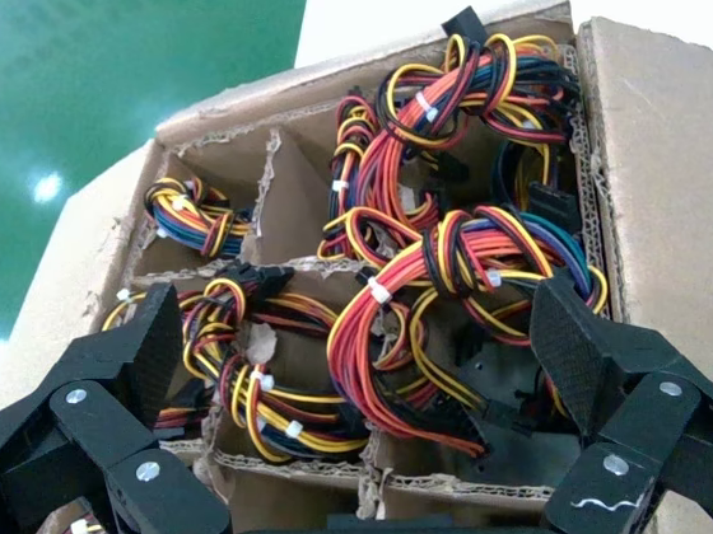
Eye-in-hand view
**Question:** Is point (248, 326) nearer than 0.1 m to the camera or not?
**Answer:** No.

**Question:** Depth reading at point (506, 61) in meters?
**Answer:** 0.207 m.

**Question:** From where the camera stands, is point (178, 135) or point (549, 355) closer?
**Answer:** Point (549, 355).

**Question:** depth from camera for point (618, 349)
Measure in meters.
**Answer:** 0.123 m.

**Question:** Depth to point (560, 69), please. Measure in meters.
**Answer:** 0.221 m.

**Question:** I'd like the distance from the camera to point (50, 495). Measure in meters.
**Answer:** 0.100 m.

